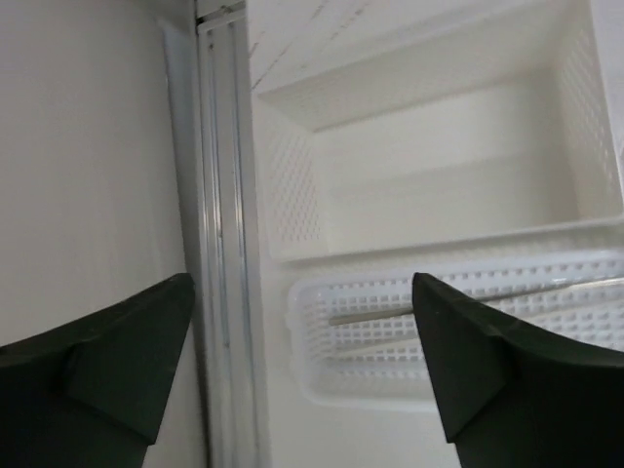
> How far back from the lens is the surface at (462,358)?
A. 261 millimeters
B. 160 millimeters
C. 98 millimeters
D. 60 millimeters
C
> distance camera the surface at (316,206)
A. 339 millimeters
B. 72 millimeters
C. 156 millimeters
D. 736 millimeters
A
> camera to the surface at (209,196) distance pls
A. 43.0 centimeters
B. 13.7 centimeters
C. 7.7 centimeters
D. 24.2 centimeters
A
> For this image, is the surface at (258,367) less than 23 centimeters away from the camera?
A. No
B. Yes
A
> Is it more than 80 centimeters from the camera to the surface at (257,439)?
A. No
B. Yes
A
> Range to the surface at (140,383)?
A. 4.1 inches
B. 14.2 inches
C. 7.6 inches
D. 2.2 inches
A
